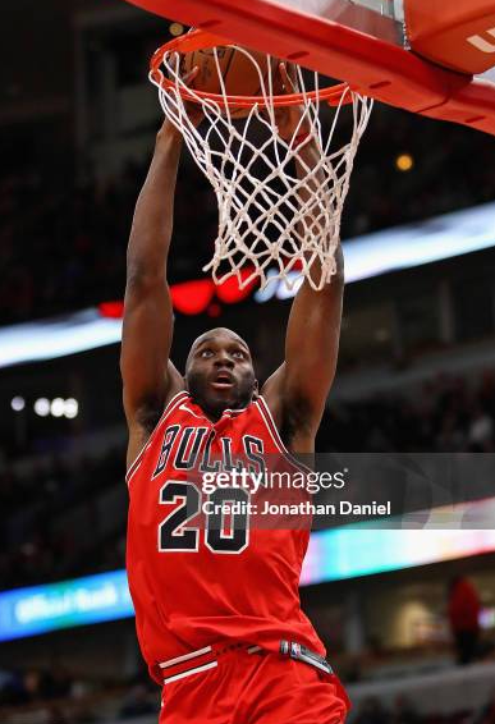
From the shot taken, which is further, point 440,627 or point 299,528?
point 440,627

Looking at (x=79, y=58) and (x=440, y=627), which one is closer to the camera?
(x=440, y=627)

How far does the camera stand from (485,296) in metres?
29.4

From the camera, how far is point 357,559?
2522 centimetres

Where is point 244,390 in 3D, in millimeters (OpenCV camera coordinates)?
(-8, 89, 7997)

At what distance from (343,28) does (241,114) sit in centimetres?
128

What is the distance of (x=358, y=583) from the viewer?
25.5 meters

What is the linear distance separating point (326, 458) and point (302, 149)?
123 centimetres

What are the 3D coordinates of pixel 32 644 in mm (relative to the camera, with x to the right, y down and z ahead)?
(-2390, 3136, 28858)

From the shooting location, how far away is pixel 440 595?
89.5ft

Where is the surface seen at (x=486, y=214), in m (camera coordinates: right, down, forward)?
(2.34, -1.45, 25.45)

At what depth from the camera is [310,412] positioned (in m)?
7.93

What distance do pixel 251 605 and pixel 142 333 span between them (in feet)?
3.23

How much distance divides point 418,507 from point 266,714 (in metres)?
3.54

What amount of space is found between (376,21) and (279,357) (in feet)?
72.6

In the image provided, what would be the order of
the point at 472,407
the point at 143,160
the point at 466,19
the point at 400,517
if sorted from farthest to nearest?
the point at 143,160 → the point at 472,407 → the point at 400,517 → the point at 466,19

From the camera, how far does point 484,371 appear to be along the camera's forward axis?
2732 centimetres

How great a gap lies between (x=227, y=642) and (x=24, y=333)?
74.4ft

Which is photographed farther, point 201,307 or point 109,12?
point 109,12

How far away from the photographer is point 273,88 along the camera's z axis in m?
8.36

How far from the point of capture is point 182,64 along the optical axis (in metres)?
8.35

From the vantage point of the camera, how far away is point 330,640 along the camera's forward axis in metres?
27.1

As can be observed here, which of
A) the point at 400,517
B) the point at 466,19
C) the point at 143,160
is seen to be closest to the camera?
the point at 466,19
